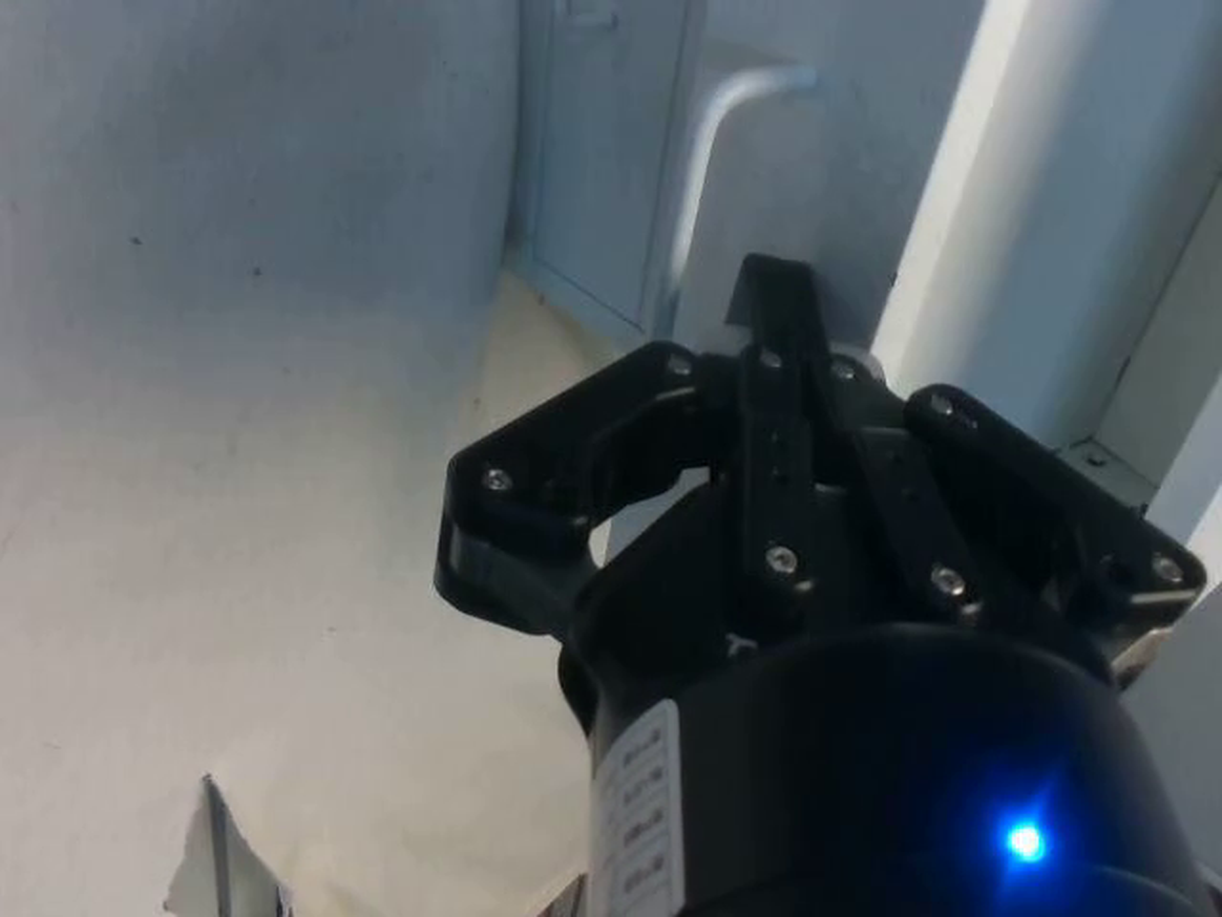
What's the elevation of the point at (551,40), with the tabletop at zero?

Its height is 0.8 inches.

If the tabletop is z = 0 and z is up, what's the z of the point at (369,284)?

Its height is 0.0 inches.

